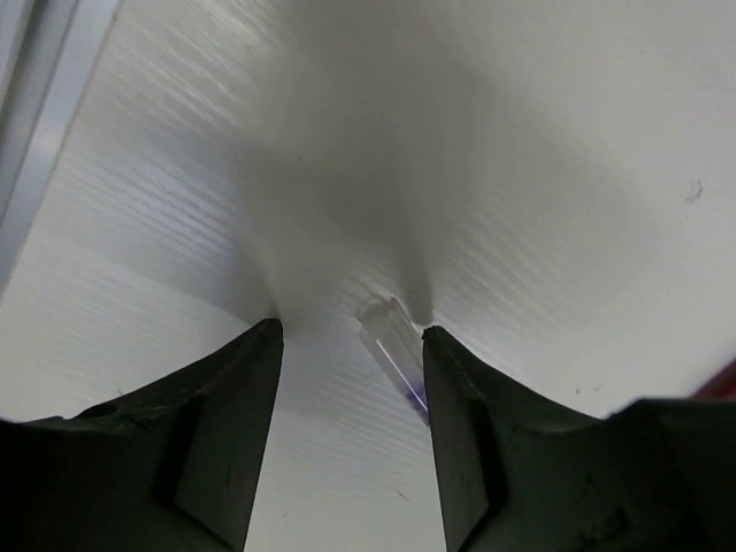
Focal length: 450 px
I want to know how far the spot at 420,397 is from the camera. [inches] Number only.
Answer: 6.8
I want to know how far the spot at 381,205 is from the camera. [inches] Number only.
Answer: 5.1
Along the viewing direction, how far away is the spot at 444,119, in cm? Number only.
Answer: 11.9
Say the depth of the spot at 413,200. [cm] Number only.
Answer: 13.1
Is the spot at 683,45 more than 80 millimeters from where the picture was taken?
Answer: yes
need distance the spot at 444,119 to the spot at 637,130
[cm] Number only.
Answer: 5.5
